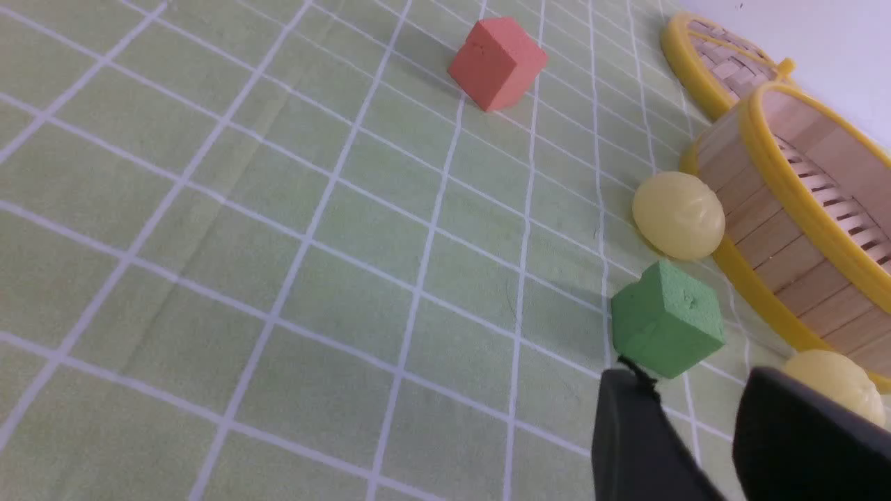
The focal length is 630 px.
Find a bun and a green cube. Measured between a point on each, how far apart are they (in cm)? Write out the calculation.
Bun: at (839, 385), depth ≈ 30.8 cm
Green cube: at (667, 319), depth ≈ 27.3 cm
Offset in the image plane ≈ 10.2 cm
Depth offset = 30.8 - 27.3 = 3.5 cm
Total distance = √(offset in the image plane² + depth offset²) = √(10.2² + 3.5²) = 10.8 cm
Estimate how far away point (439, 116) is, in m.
0.332
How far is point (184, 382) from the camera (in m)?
0.180
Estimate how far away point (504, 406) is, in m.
0.237
